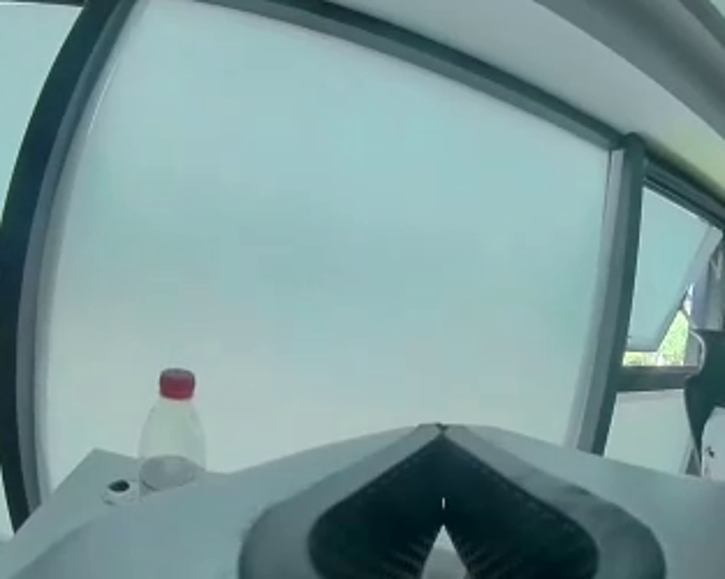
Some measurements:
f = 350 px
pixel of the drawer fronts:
Not in the image.
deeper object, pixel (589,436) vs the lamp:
Not found.
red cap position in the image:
(177,385)
